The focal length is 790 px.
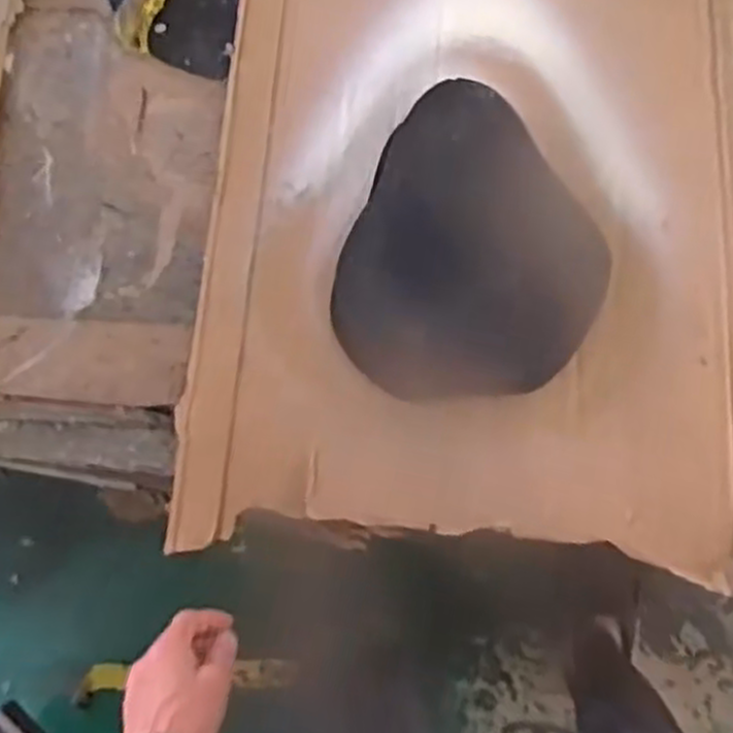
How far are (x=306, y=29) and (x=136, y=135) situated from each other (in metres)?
0.195

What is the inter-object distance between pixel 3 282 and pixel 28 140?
13.9cm

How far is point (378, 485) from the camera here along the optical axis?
2.339 ft

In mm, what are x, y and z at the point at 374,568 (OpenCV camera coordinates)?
(25, 346, 1553)

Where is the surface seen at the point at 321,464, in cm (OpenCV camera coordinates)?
(-3.5, 7.5, 71.5)

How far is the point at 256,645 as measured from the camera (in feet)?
5.107

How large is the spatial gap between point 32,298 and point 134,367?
0.116m

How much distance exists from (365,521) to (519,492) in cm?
13.3

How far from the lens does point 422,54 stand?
72.4 cm

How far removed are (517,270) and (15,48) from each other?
539mm

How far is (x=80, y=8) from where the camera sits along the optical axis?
76.7cm

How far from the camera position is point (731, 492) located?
0.656 metres

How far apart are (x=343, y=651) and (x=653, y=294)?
3.523 ft

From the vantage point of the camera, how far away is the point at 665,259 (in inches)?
26.46

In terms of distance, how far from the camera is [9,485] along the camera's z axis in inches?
61.92

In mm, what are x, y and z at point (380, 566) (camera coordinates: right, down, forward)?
(36, 341, 1545)

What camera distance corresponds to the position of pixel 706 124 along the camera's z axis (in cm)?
68.1

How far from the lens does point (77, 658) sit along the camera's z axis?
5.058 ft
